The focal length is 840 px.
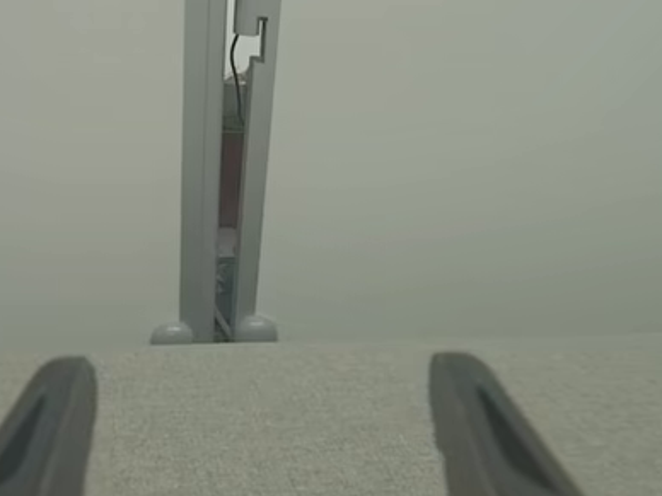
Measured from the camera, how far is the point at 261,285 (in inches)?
28.67

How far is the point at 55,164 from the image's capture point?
63.9cm

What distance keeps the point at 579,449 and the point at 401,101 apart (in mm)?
391

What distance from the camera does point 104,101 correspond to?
630mm

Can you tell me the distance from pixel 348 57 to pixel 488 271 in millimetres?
235

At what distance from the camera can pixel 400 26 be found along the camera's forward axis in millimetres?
669

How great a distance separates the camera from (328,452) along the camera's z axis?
1.115 ft

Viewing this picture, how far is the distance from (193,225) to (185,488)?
400 mm

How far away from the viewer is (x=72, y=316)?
689 millimetres

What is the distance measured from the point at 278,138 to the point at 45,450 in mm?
613

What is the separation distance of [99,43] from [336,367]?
330 mm

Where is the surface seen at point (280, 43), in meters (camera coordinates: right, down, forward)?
(-0.040, -0.157, 0.655)

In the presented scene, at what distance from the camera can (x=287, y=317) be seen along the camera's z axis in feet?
2.444

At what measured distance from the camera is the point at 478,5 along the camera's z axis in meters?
0.676

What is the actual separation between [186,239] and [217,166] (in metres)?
0.067

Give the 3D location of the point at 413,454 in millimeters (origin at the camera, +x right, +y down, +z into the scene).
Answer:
(34, 86, 346)

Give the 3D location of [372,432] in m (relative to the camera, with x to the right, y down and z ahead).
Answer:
(0.018, 0.080, 0.360)

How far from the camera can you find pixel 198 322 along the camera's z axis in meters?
0.722
